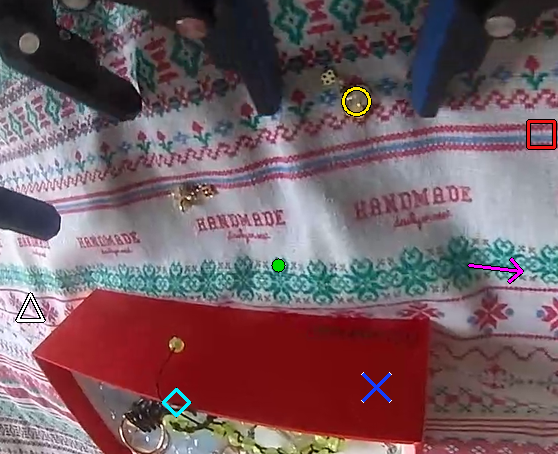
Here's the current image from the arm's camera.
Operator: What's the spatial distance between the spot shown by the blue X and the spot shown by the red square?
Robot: about 9.6cm
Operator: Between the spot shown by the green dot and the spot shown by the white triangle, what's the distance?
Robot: about 21.6cm
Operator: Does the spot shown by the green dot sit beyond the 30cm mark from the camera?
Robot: no
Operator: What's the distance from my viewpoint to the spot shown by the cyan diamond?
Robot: about 13.4cm
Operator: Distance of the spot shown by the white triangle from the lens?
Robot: about 25.7cm
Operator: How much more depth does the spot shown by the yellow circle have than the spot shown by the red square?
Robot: about 2.2cm
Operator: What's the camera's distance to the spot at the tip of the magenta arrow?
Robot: about 12.4cm
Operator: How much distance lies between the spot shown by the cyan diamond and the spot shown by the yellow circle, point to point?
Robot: about 11.9cm
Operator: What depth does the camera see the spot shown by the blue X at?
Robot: about 12.6cm
